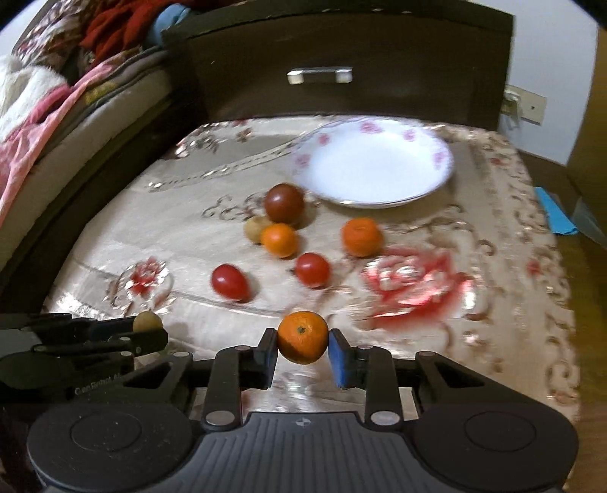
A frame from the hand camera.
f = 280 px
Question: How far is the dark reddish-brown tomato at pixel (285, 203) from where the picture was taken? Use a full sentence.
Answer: The camera is separated from the dark reddish-brown tomato at pixel (285, 203) by 0.25m.

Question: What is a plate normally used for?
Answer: It is used for holding or serving food.

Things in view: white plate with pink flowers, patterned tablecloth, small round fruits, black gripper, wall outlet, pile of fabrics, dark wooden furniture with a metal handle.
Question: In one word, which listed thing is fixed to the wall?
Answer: Outlet

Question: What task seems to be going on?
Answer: Picking up small fruits, perhaps to put on the plate

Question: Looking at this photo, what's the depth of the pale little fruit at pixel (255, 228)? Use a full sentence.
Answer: The pale little fruit at pixel (255, 228) lies at roughly 0.26m from the camera.

